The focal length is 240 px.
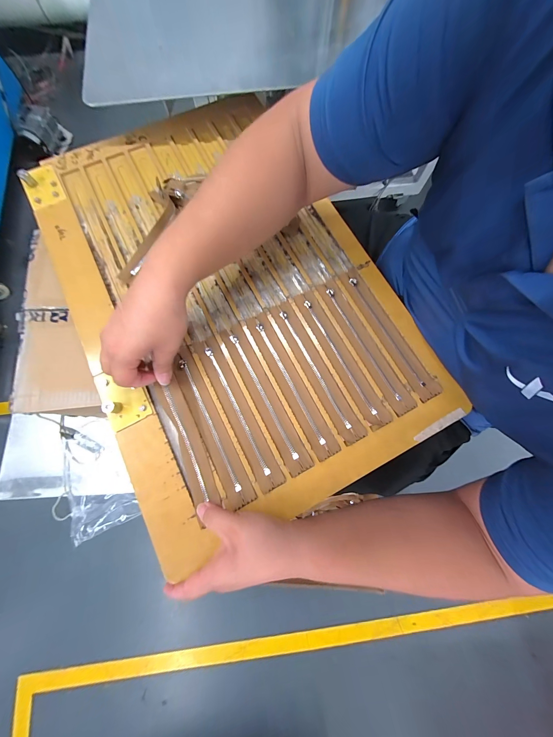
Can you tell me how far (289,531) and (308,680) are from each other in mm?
1405

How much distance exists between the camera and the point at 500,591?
0.795 ft

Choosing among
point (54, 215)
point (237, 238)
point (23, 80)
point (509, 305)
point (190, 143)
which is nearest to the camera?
point (509, 305)

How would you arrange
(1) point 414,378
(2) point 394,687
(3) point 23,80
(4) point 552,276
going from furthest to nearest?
(3) point 23,80, (2) point 394,687, (1) point 414,378, (4) point 552,276

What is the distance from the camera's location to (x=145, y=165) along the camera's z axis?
432 mm

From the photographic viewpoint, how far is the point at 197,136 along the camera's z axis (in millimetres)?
438

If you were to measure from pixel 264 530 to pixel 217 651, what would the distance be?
1.097 metres

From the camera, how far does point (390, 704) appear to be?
110.0 cm

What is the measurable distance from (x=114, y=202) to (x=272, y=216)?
0.307m

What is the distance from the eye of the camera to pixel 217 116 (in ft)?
1.468

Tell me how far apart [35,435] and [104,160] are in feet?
1.825

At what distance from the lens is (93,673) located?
0.857 metres

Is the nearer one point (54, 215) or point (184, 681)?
point (54, 215)

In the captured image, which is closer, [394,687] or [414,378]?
[414,378]

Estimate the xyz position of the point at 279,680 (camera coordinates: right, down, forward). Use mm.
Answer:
(11, 1314, 1002)

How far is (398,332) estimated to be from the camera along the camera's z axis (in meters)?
0.353

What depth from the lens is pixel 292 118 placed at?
0.259 m

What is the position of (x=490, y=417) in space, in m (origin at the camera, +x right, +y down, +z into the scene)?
(0.246, 0.057, 0.274)

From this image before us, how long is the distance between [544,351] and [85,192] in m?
0.651

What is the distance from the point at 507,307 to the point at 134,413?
431mm

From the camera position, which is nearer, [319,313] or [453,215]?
[453,215]

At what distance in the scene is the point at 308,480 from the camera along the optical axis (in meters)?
0.303

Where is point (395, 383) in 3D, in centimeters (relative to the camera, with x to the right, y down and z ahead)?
(16.8, 2.2, 33.6)
